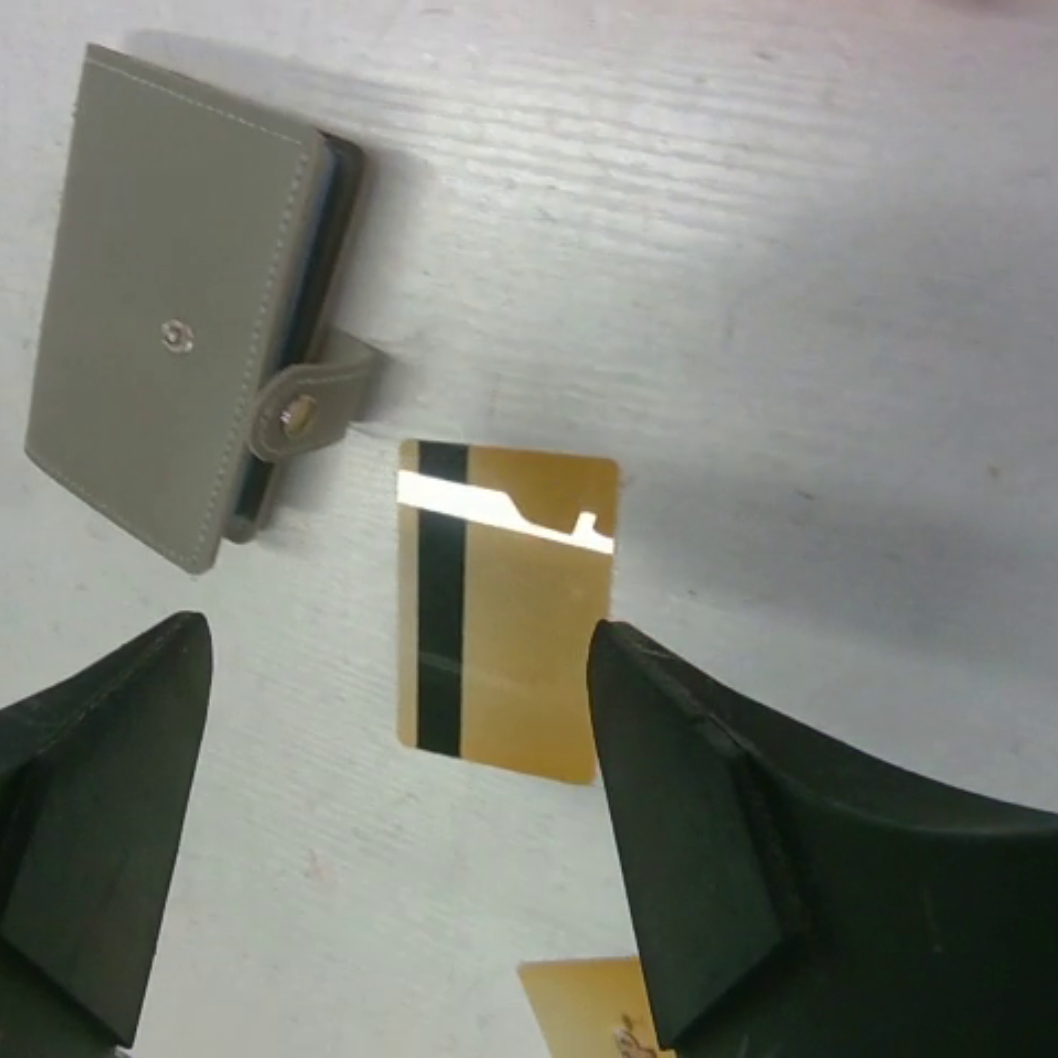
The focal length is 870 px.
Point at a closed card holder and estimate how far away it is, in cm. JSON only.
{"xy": [188, 309], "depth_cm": 19.7}
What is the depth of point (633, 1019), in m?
0.235
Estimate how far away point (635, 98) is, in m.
0.172
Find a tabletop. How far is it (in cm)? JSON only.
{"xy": [860, 265], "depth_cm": 16.6}
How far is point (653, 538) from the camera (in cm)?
19.6
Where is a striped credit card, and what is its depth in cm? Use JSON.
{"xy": [508, 607], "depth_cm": 21.4}
